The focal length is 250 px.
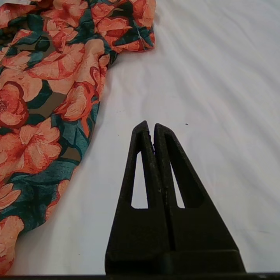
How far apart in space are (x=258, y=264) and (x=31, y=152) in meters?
0.277

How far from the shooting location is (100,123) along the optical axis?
348mm

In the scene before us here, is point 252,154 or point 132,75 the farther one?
point 132,75

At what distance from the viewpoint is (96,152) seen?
321 mm

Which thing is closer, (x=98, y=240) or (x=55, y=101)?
(x=98, y=240)

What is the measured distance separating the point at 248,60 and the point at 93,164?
0.975ft

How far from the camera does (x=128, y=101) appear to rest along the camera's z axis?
0.371m

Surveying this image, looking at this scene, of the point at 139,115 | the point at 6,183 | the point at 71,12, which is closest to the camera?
the point at 6,183

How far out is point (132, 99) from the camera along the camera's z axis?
37.2cm

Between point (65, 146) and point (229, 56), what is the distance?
0.298 metres

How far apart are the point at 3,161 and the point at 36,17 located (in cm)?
28.7

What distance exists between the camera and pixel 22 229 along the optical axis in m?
0.234

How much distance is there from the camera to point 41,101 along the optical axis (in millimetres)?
360

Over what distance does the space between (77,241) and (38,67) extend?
0.271 metres

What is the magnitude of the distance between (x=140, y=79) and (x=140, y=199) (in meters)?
0.195

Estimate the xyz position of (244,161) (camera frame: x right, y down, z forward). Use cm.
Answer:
(12.7, 2.6, 30.5)

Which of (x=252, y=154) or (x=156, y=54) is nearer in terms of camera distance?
(x=252, y=154)

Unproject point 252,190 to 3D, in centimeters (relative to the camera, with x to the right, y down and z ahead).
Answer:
(12.8, 5.8, 28.6)

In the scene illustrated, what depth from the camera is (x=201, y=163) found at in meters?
0.306

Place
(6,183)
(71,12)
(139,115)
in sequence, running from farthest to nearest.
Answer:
(71,12) > (139,115) > (6,183)

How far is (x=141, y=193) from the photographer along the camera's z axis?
288 mm

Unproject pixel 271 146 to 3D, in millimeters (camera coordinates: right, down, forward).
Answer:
(165, 8, 317)

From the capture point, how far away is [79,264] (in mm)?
250
